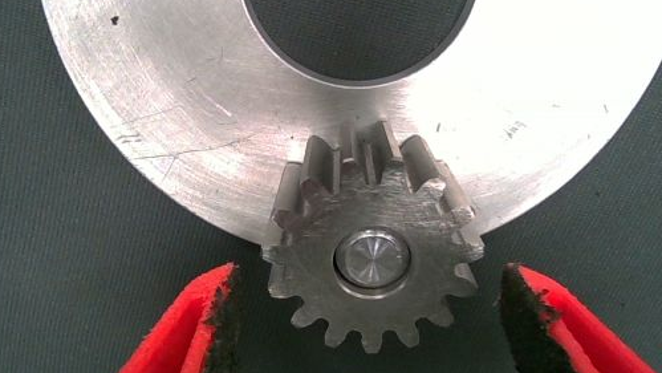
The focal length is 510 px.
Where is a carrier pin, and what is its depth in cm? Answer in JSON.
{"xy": [373, 259], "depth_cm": 9.5}
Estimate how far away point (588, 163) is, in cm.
12.7
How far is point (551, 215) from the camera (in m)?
0.131
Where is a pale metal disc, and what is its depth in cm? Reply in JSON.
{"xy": [162, 59], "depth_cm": 11.4}
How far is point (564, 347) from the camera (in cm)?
7.3
